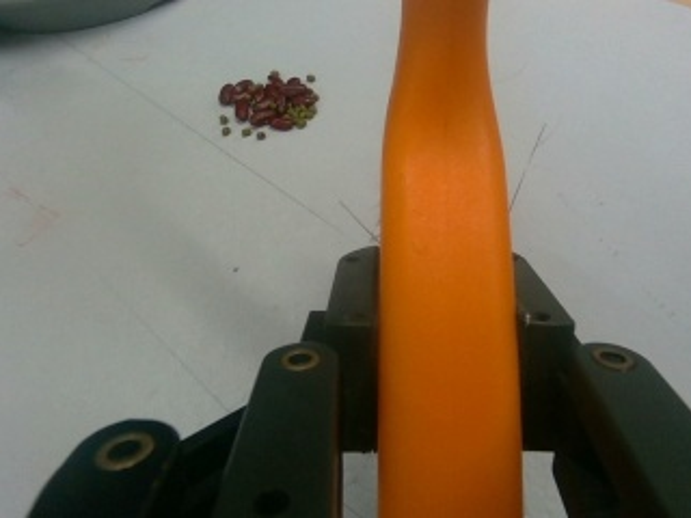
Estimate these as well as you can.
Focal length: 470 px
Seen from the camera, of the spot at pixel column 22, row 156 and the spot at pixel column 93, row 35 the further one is the spot at pixel column 93, row 35.
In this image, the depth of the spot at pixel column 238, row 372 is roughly 7.7 inches.
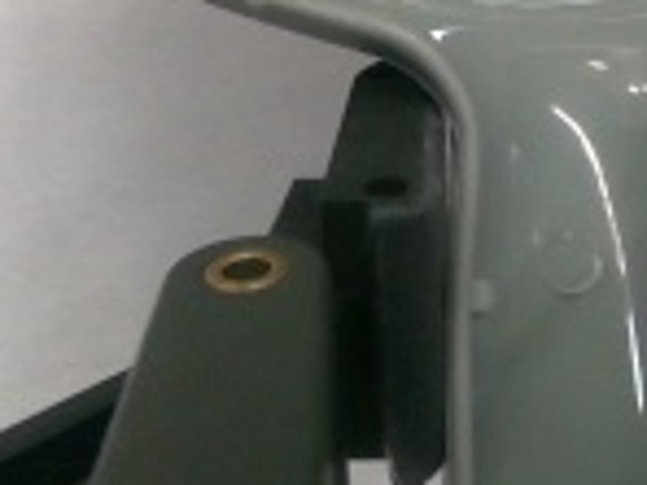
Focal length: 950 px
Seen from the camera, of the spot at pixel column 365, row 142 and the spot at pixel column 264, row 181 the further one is the spot at pixel column 264, row 181.
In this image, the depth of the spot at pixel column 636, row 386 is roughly 3.4 inches.
